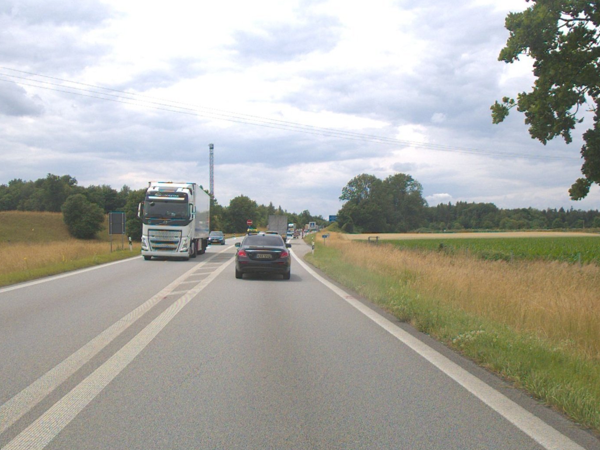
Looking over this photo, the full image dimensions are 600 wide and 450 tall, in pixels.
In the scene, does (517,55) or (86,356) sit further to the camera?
(517,55)

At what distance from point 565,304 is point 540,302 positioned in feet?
3.96

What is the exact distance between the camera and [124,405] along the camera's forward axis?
20.2 ft

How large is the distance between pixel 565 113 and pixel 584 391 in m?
4.06

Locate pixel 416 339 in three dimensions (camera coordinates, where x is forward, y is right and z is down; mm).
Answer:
(10252, 1677, 1569)

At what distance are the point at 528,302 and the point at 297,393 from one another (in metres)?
8.39

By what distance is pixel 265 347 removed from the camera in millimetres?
9225

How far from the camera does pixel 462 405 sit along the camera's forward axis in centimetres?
643

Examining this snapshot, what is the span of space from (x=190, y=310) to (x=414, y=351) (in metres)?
5.44

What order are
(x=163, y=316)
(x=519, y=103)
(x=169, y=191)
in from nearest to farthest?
(x=519, y=103), (x=163, y=316), (x=169, y=191)

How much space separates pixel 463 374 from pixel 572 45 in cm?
425

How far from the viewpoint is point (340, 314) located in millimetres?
13173

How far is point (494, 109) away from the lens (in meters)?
9.98

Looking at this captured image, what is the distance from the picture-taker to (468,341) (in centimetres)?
960

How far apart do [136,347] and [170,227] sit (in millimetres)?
28441

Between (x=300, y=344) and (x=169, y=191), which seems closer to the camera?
(x=300, y=344)

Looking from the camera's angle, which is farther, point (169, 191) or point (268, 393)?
point (169, 191)

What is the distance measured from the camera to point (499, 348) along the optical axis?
8634 mm

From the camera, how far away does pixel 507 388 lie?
704 cm

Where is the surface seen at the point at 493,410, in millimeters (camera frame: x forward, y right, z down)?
(6226, 1688, 1545)

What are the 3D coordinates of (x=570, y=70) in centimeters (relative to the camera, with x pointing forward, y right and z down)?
(973, 367, -199)

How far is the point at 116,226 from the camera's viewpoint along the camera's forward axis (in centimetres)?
5344

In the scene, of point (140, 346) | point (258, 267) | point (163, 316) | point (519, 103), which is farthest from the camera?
point (258, 267)
